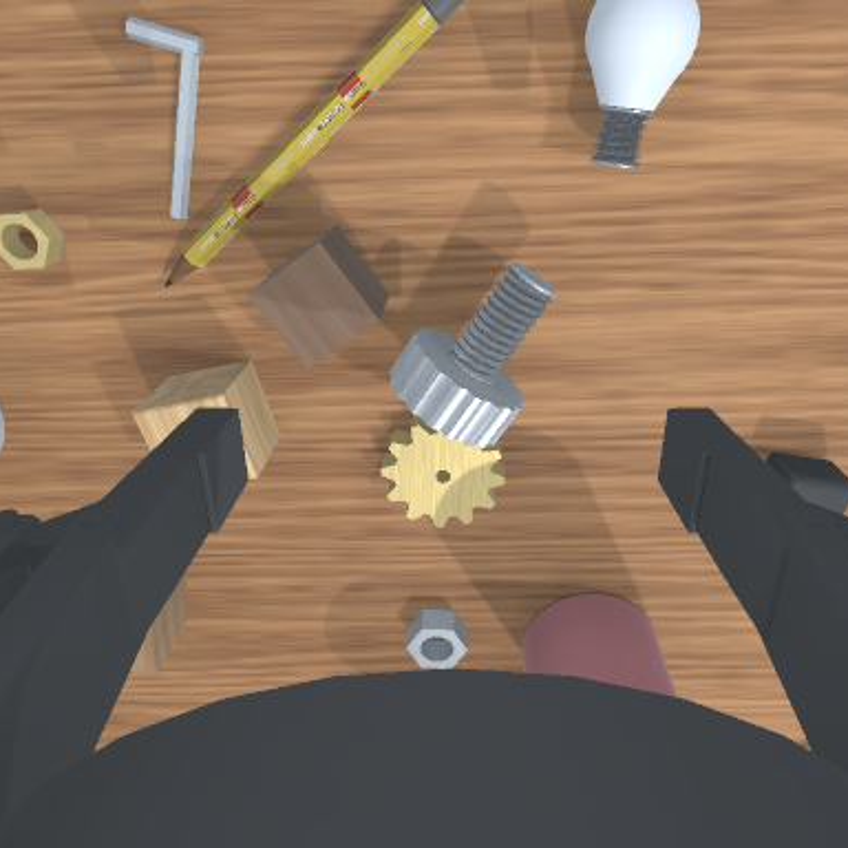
- Between the nut at x=16, y=248 and pixel x=579, y=210, which sits closer to the tool tip?
= pixel x=579, y=210
- Which way should I jog the tool to line it up with the bulb at x=634, y=67, left or right?
= right
- Using the camera on my hand, how far up or down is the gear at x=440, y=473 from where I point? Measure in centimeters. Leave out the unit. Positive means down.
= +6.4
